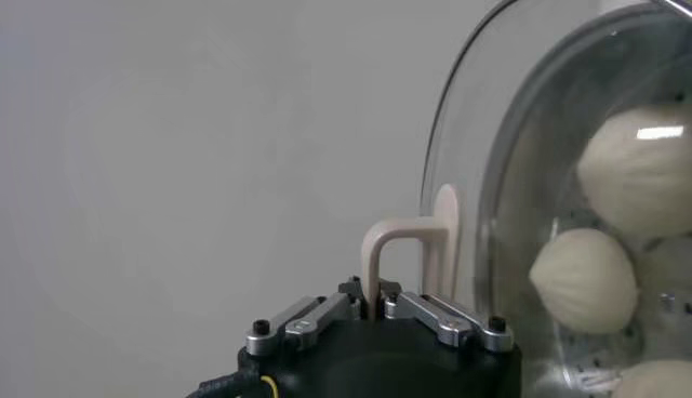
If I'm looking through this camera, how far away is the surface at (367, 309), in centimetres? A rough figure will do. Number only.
22
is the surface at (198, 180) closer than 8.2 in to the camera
No.
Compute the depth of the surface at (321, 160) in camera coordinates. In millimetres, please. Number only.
497
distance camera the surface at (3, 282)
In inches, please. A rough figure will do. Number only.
21
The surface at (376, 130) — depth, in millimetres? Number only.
489
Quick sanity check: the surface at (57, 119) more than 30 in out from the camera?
No.
